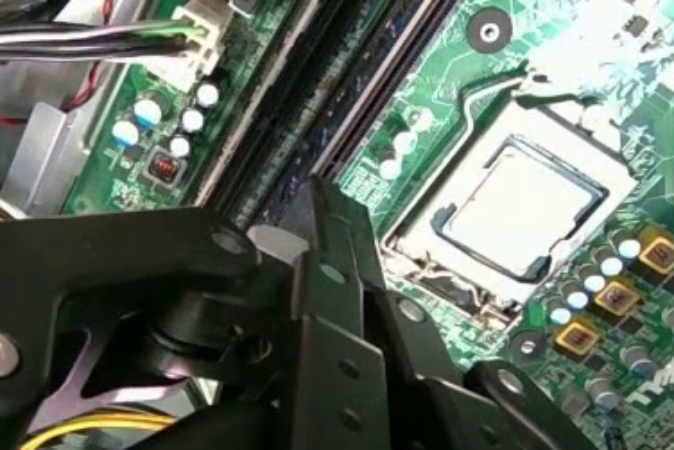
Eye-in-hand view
To pick up the CPU socket @ (515, 199), how wide is it across (metres)? Number only. -> 0.066
